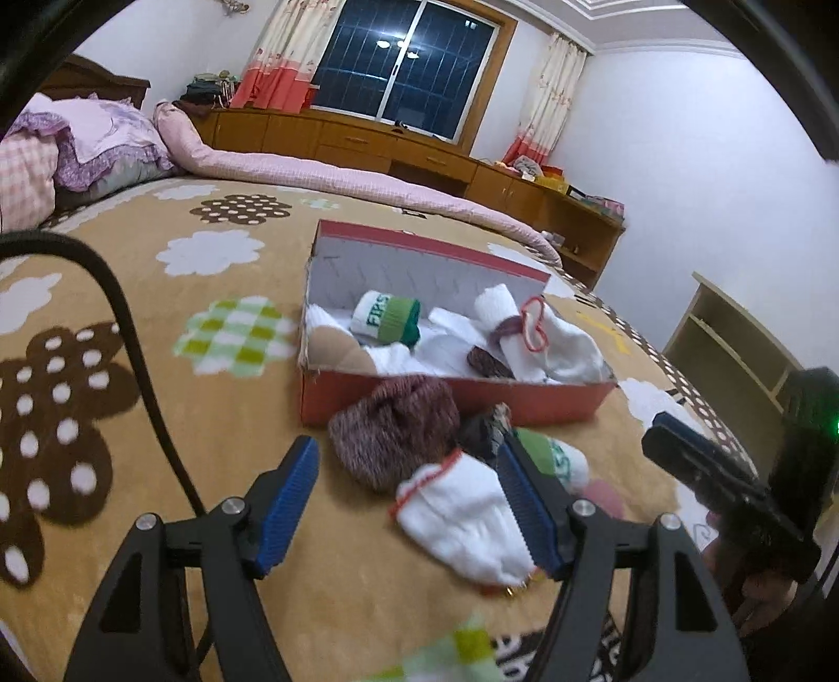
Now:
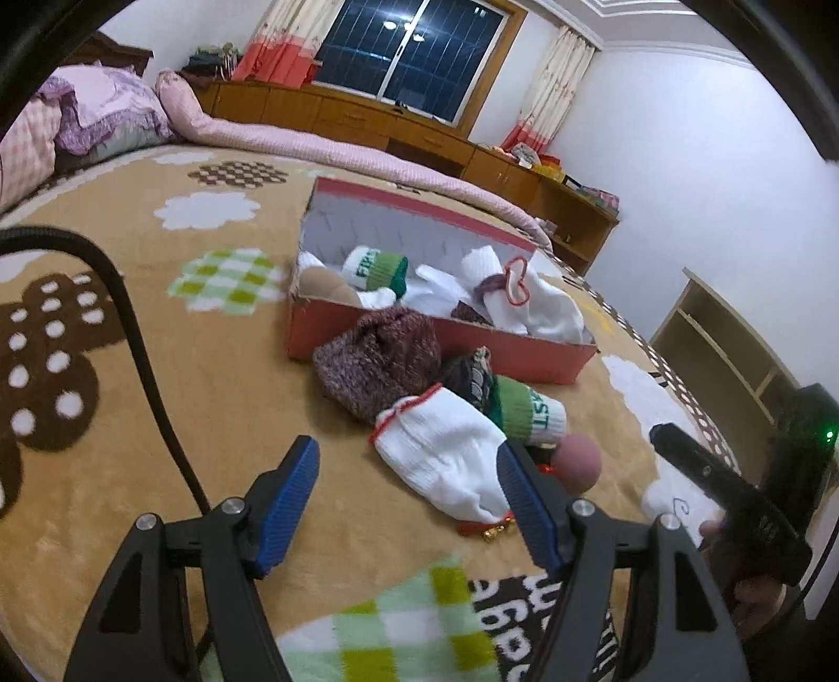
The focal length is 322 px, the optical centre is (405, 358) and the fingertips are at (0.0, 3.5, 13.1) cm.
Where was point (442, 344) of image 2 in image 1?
[460, 408]
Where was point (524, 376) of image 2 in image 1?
[543, 420]
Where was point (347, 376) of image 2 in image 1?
[365, 452]
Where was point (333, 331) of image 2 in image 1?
[347, 400]
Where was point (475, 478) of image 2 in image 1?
[497, 546]
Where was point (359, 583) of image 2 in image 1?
[385, 650]
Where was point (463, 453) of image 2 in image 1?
[485, 522]
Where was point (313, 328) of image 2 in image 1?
[326, 396]
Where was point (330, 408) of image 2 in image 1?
[347, 480]
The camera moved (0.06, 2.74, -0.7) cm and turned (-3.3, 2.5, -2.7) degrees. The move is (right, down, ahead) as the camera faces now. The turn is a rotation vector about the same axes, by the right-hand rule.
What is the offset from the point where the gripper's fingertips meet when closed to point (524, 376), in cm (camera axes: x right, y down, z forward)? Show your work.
Match in image 1: (543, 420)
Lens distortion: too large to triangulate
Depth ≈ 26.7 cm
Right of the camera ≈ 10.3 cm
Down from the camera ≈ 1.6 cm
Offset = (right, down, depth) - fingertips = (10.3, 1.6, 26.7) - (0.0, 3.5, 13.1) = (10.3, -1.9, 13.6) cm
Between the fingers? no
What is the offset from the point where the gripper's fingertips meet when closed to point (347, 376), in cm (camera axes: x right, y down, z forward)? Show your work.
Match in image 1: (365, 452)
Lens distortion: small
With the camera's turn undone = (365, 452) rotated by (3.3, -2.5, 2.7) degrees = (347, 430)
Disparity in y = 430 - 376 = 54 px
Pixels from centre = 430 - 358 = 72 px
Depth = (focal length × move down - pixels from centre × move ahead) / disparity = (322 × 2.74 - 72 × (-0.7)) / 54 = (882.28 - (-50.4)) / 54 = 932.68 / 54 = 17.3 cm
Right of the camera = (x - centre x) × depth / focal length = (347 - 405) × 17.3 / 322 = -3.1 cm
Down from the camera = (y - centre y) × depth / focal length = (376 - 358) × 17.3 / 322 = 1.0 cm
Offset = (right, down, depth) - fingertips = (-3.1, 1.0, 17.3) - (0.0, 3.5, 13.1) = (-3.1, -2.5, 4.2) cm
Between the fingers? no
